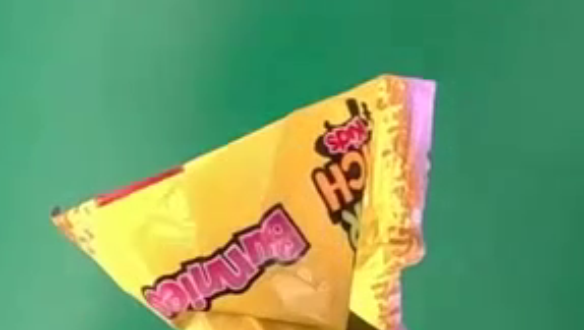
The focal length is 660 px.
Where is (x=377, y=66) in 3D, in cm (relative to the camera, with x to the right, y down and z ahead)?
(2.3, -2.7, 19.5)

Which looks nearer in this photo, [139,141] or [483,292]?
[139,141]

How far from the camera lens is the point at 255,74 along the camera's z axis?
19.3 centimetres

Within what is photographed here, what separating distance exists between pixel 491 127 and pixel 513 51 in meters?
0.022

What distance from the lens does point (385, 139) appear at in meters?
0.092

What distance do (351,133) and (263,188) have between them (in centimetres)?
1.3

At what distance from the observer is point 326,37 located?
192mm

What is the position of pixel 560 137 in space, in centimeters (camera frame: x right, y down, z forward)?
(7.7, -0.7, 20.4)

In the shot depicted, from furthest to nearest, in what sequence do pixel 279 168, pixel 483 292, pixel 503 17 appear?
pixel 483 292 > pixel 503 17 > pixel 279 168

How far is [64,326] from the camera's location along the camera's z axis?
8.26 inches

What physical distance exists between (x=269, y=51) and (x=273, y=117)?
0.73 inches

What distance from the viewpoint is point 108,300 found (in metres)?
0.209

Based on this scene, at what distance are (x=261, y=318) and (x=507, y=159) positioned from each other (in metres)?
0.141

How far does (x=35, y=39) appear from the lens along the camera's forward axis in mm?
186

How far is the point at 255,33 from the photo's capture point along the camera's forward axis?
190 millimetres

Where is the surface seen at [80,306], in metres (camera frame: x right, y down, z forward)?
(-0.070, 0.047, 0.208)

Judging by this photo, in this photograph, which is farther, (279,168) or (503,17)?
(503,17)

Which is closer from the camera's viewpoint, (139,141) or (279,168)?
(279,168)

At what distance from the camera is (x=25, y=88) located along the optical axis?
18.9cm

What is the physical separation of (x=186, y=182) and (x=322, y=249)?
0.019 m

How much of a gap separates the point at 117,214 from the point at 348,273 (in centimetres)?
3.1

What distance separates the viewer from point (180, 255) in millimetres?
84

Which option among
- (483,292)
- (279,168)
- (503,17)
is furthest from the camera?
(483,292)
